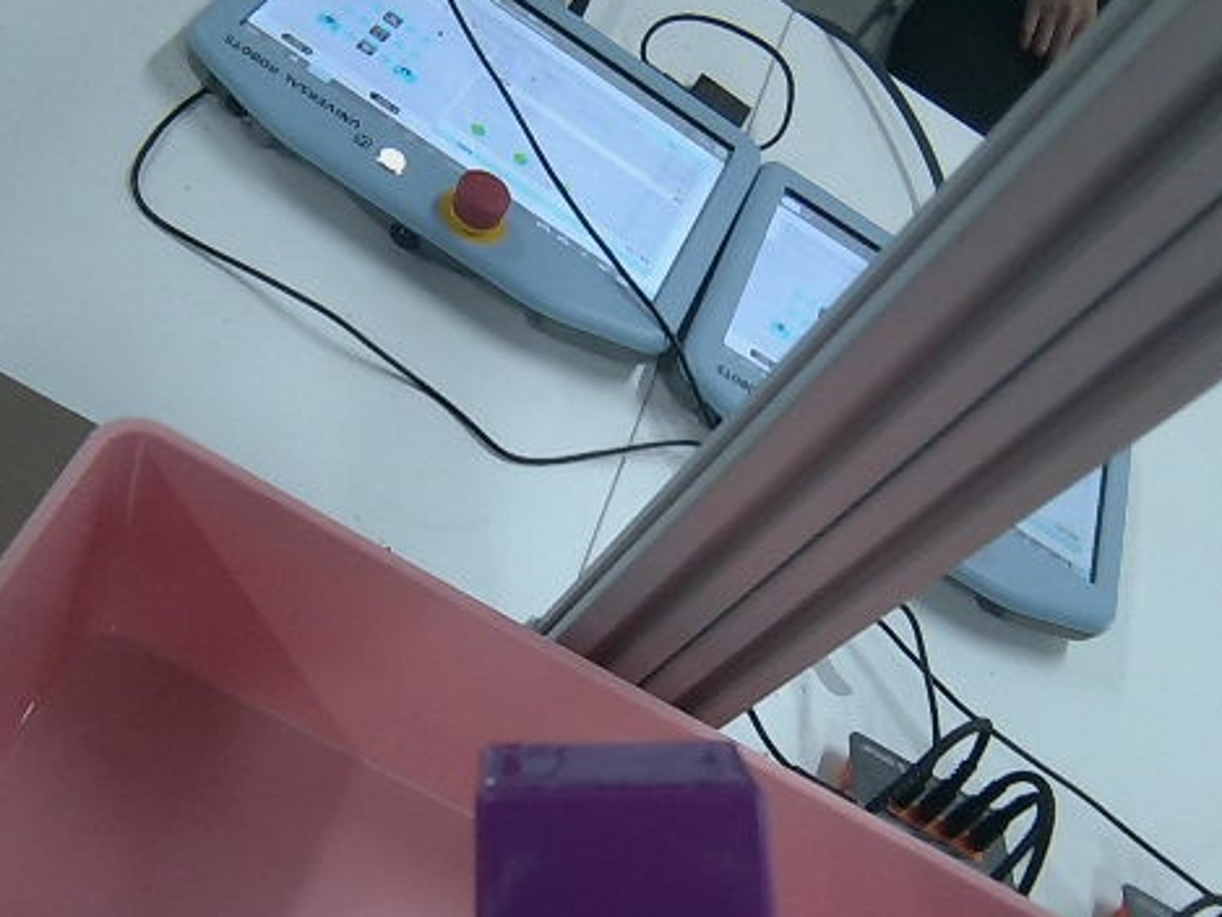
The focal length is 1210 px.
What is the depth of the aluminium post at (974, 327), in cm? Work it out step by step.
True size ≈ 6.4 cm
Opposite edges: (892, 248), (1109, 458)
Size in the image = √((1109 − 892)² + (458 − 248)²) = 302 px
Distance from the camera = focal length × true size / size in the image = 1210 × 6.4 / 302 = 25.6 cm
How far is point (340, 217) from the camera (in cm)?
65.0
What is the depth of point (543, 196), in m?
0.672
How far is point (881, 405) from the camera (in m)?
0.269
